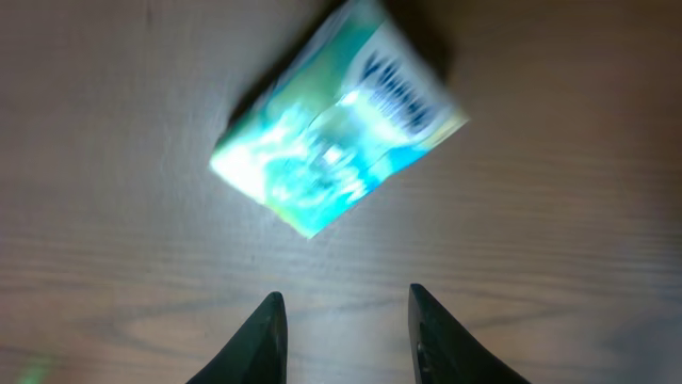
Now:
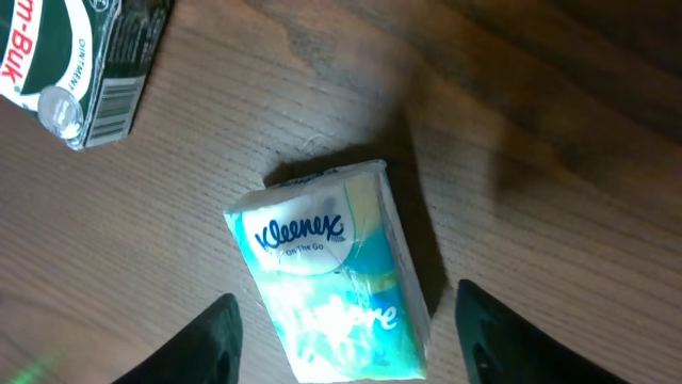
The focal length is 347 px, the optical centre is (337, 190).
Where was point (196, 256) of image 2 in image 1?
[105, 162]
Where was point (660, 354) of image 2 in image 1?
[541, 72]
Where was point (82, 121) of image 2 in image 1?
out of view
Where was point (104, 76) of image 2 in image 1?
out of view
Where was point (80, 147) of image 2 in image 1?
out of view
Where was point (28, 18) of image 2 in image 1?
out of view
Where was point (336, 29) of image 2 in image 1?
out of view
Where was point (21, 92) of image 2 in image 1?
out of view
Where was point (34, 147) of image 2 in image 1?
out of view
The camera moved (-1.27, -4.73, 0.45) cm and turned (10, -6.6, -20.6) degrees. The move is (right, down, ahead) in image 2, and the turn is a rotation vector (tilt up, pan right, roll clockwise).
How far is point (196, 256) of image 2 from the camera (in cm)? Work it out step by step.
In image 1: (105, 162)
Lens distortion: small
With the camera's turn undone = (105, 162) rotated by (-10, 6.6, 20.6) degrees = (174, 154)
Shift in y = 154 − 256 = -102 px
Pixels from centre = 154 − 190 = -36 px
Depth = (focal length × move down − pixels from centre × move ahead) / shift = (347 × (-4.73) − (-36) × 0.45) / (-102) = (-1641.31 − (-16.2)) / (-102) = -1625.11 / (-102) = 15.9 cm
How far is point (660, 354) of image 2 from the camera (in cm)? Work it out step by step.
In image 1: (541, 72)
Lens distortion: small
With the camera's turn undone = (541, 72) rotated by (-10, 6.6, 20.6) degrees = (612, 218)
Shift in y = 218 − 354 = -136 px
Pixels from centre = 218 − 190 = 28 px
Depth = (focal length × move down − pixels from centre × move ahead) / shift = (347 × (-4.73) − 28 × 0.45) / (-136) = (-1641.31 − 12.6) / (-136) = -1653.91 / (-136) = 12.2 cm
